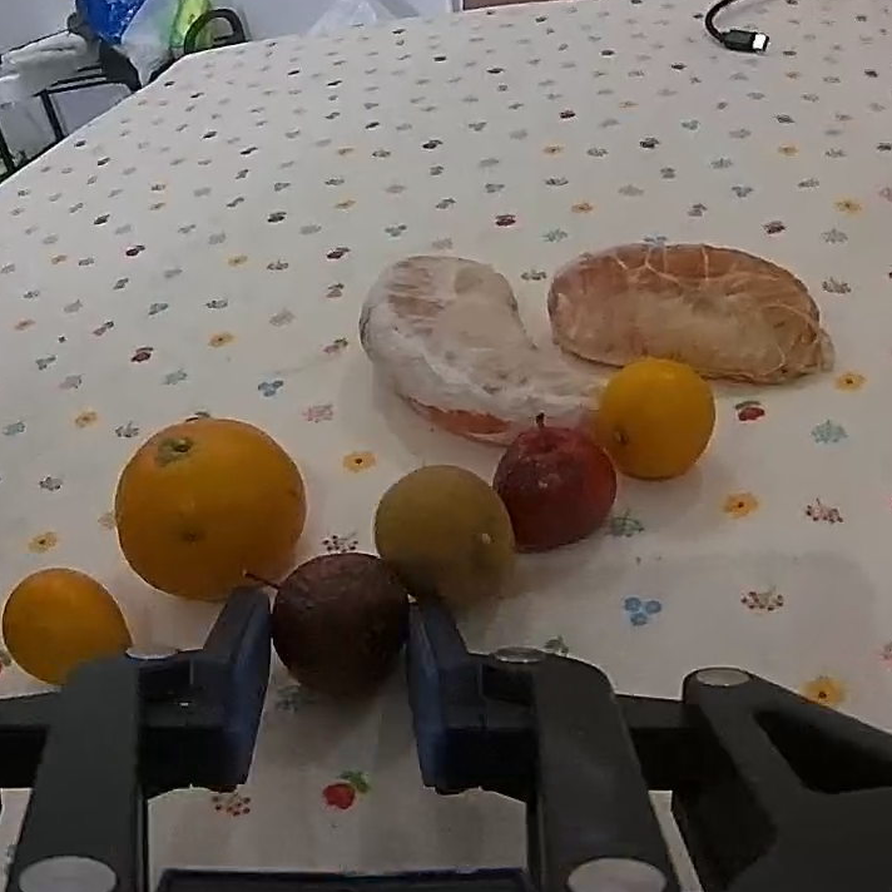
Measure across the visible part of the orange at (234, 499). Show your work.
True size ≈ 3.9 cm
Edge pixels: (119, 538), (301, 477)
Size in the image = √((301 - 119)² + (538 - 477)²) = 192 px
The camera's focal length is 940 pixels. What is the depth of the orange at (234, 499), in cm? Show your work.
Distance from the camera = focal length × true size / size in the image = 940 × 3.9 / 192 = 19.1 cm
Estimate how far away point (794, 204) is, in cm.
26.9
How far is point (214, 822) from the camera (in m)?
0.15
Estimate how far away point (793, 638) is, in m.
0.15
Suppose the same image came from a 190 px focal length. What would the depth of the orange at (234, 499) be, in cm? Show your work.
Distance from the camera = focal length × true size / size in the image = 190 × 3.9 / 192 = 3.9 cm
